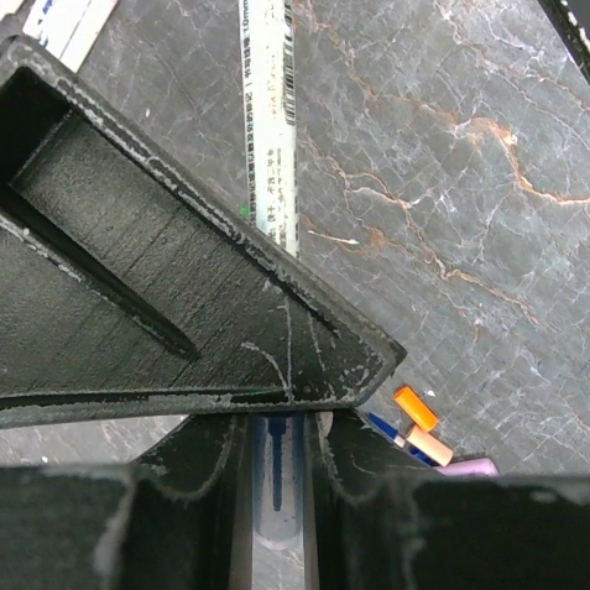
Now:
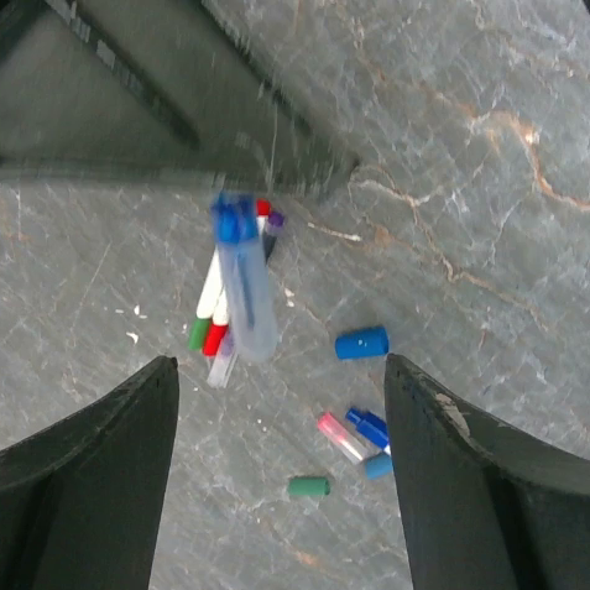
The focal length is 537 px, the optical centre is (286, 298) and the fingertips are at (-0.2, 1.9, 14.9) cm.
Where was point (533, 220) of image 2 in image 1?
[517, 217]
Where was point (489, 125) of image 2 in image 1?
[470, 130]
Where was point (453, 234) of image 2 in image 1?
[443, 234]
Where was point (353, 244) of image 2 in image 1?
[350, 248]
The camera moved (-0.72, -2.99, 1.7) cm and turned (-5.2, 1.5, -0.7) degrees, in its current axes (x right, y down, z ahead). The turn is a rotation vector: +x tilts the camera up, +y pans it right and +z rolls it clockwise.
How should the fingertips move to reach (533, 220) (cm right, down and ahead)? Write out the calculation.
Match in image 1: (517, 217)
Lens distortion: small
With the camera's turn undone = (517, 217) rotated by (5.2, -1.5, 0.7) degrees = (506, 170)
Disparity in y = 170 - 220 = -50 px
Pixels from centre = 170 - 298 = -128 px
Depth = (focal length * move down - pixels from centre * move ahead) / disparity = (537 * (-2.99) - (-128) * 1.7) / (-50) = (-1605.63 - (-217.6)) / (-50) = -1388.03 / (-50) = 27.8 cm
Right of the camera = (x - centre x) * depth / focal length = (533 - 286) * 27.8 / 537 = 12.8 cm
Down from the camera = (y - centre y) * depth / focal length = (220 - 298) * 27.8 / 537 = -4.0 cm
Offset = (right, down, depth) - fingertips = (12.8, -4.0, 27.8) - (-0.2, 1.9, 14.9) = (13.0, -5.9, 12.9) cm
Between the fingers? no
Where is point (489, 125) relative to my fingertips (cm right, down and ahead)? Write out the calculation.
Match in image 1: (470, 130)
Lens distortion: small
With the camera's turn undone = (470, 130) rotated by (5.2, -1.5, 0.7) degrees = (463, 79)
Disparity in y = 79 - 125 = -46 px
Pixels from centre = 79 - 298 = -219 px
Depth = (focal length * move down - pixels from centre * move ahead) / disparity = (537 * (-2.99) - (-219) * 1.7) / (-46) = (-1605.63 - (-372.3)) / (-46) = -1233.33 / (-46) = 26.8 cm
Right of the camera = (x - centre x) * depth / focal length = (489 - 286) * 26.8 / 537 = 10.1 cm
Down from the camera = (y - centre y) * depth / focal length = (125 - 298) * 26.8 / 537 = -8.6 cm
Offset = (right, down, depth) - fingertips = (10.1, -8.6, 26.8) - (-0.2, 1.9, 14.9) = (10.3, -10.5, 11.9) cm
Between the fingers? no
